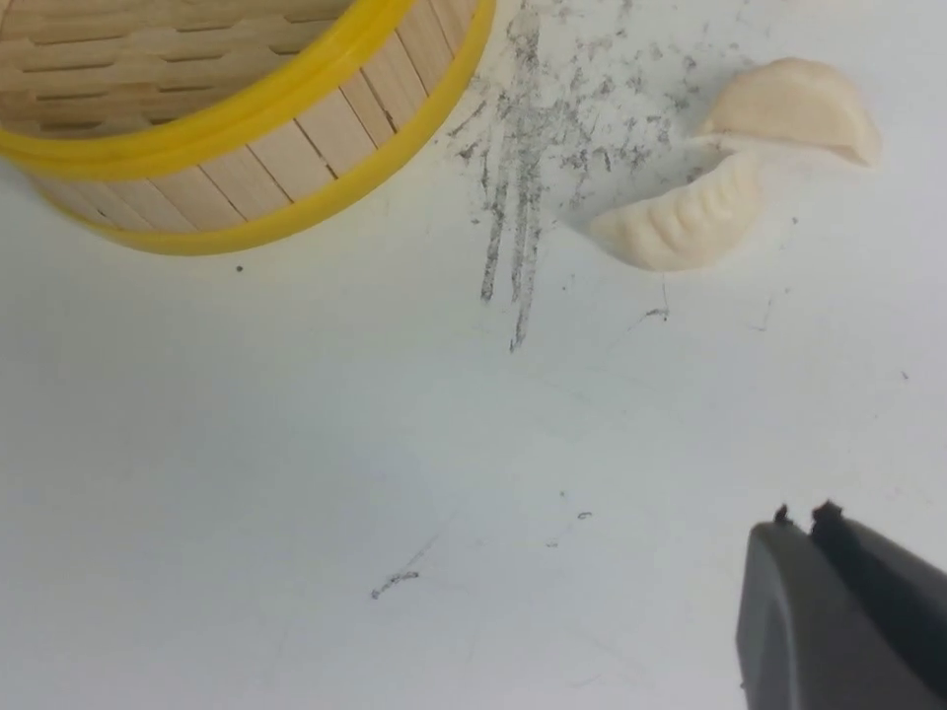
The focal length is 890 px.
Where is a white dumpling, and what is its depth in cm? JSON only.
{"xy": [676, 230], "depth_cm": 28.1}
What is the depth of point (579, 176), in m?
0.322
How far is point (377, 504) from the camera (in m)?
0.297
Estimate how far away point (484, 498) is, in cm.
28.7
